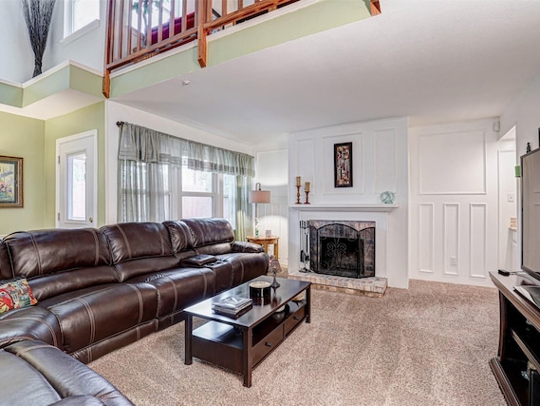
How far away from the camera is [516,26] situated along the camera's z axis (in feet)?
6.42

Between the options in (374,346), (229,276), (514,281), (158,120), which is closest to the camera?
(514,281)

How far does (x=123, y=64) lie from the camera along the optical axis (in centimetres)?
327

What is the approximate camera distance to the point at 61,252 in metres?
2.39

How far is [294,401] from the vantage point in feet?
5.47

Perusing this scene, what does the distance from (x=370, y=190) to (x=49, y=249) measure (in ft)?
12.2

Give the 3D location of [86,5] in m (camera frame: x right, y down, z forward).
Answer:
(-2.51, -2.70, 4.00)

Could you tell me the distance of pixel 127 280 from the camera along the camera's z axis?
271cm

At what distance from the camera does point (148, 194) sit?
3795mm

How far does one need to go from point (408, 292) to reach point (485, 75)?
2.52 m

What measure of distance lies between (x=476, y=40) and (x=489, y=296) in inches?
115

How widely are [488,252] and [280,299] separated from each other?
3349 millimetres

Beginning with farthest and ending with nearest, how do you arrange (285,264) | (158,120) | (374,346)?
(285,264) > (158,120) > (374,346)

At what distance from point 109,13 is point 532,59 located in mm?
4278

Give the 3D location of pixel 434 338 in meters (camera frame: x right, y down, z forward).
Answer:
(1.37, 1.12, 2.46)

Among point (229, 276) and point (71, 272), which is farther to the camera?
point (229, 276)

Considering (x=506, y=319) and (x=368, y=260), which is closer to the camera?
(x=506, y=319)

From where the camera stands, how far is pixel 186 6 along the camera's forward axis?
9.21 feet

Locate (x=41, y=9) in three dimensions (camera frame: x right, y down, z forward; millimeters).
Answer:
(-3144, -2647, 4009)

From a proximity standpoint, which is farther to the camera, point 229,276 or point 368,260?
point 368,260

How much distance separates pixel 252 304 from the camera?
2.19m

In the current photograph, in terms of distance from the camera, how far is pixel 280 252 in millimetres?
5435

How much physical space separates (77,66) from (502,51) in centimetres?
390
